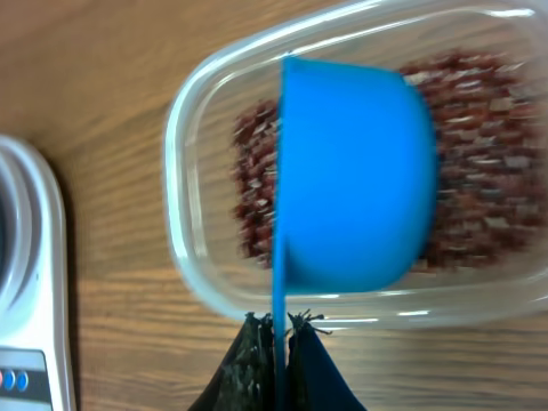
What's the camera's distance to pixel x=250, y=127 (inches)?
approx. 7.2 in
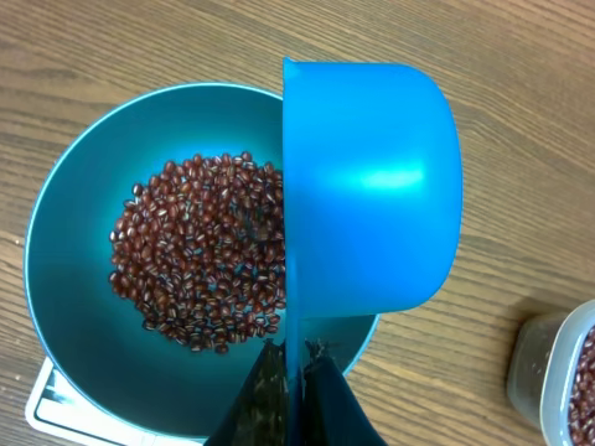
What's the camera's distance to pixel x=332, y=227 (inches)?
approx. 3.6 in
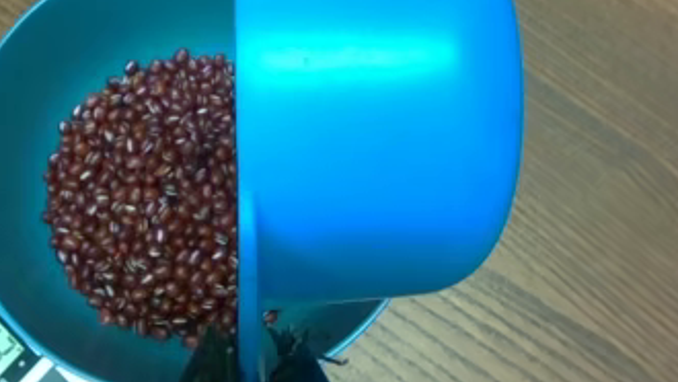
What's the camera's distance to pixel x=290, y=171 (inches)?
approx. 3.0 in
